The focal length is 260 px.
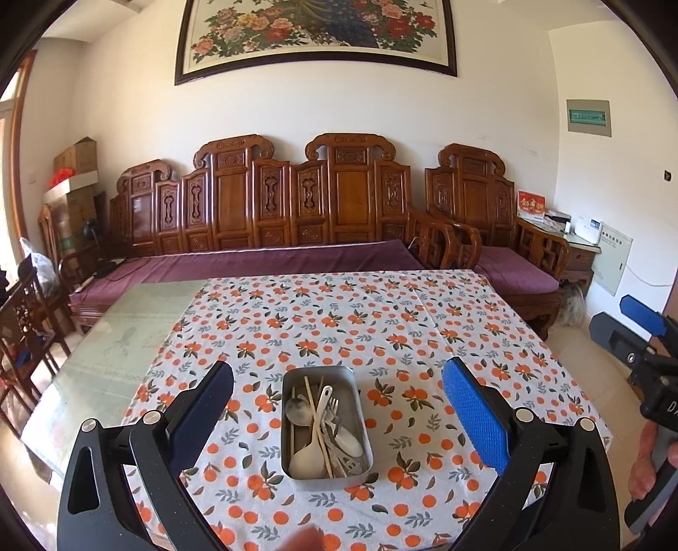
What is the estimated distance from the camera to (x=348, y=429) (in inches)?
15.15

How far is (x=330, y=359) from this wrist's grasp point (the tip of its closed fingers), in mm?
421

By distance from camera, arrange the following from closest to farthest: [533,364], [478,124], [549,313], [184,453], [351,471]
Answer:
1. [184,453]
2. [351,471]
3. [533,364]
4. [549,313]
5. [478,124]

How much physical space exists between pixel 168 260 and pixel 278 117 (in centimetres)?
107.7

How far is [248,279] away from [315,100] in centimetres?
114.4

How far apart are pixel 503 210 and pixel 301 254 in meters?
1.368

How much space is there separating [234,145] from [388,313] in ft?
4.335

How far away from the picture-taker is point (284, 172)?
1.373m

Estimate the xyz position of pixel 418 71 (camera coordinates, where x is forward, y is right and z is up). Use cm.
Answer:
(114.4, 49.4, 134.8)

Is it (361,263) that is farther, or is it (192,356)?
(361,263)

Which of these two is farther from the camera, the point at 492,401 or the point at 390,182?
the point at 390,182

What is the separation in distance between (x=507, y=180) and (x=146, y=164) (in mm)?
2466

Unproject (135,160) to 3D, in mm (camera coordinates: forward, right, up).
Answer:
(1247, -1428, 899)

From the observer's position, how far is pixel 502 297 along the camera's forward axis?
3.361ft

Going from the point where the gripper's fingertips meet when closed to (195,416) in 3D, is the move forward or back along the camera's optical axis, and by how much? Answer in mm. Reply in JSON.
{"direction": "back", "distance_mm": 56}

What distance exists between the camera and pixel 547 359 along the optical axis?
48.1 cm

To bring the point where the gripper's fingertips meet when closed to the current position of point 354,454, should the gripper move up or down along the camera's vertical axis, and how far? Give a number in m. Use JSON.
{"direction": "down", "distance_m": 0.217}

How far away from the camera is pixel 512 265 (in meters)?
1.197

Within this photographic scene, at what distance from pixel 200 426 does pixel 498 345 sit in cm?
65.6

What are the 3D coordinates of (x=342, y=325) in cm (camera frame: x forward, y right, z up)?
(63.9, 0.8, -9.2)

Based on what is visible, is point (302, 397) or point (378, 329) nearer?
point (302, 397)

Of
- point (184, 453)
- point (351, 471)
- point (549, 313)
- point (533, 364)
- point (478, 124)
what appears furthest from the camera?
point (478, 124)

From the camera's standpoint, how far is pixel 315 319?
659 millimetres

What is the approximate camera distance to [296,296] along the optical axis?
0.759m

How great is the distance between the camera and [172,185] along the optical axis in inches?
52.50

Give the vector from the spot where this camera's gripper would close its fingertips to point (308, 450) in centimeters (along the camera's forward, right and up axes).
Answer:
(18.6, -4.3, -19.5)

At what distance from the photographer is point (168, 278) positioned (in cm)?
111.8
